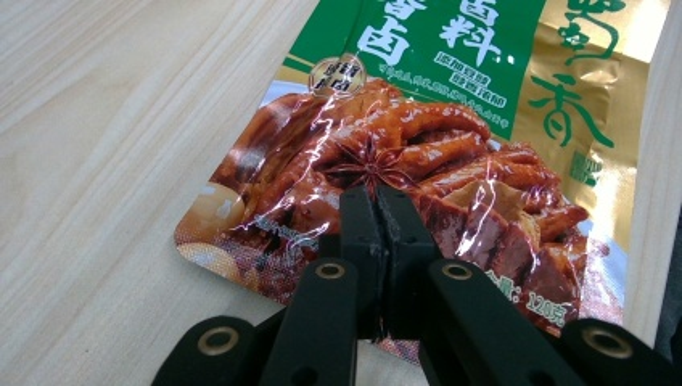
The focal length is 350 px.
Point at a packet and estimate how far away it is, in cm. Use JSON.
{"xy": [462, 100], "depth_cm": 15.3}
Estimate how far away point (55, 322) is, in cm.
12.1
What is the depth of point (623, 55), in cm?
17.9
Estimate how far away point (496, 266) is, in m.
0.131
